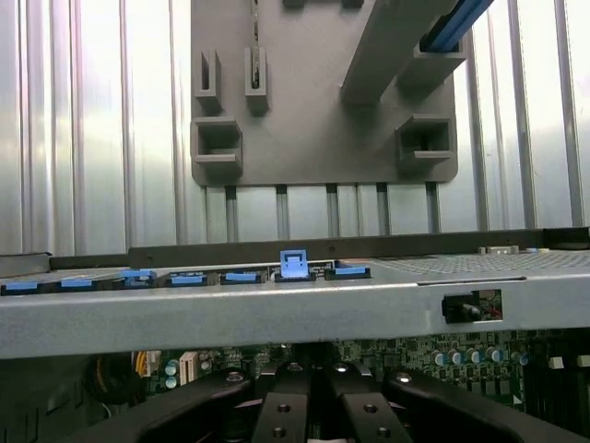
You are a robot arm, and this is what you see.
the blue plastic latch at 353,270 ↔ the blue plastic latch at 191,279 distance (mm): 61
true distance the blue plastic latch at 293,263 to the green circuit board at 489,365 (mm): 201
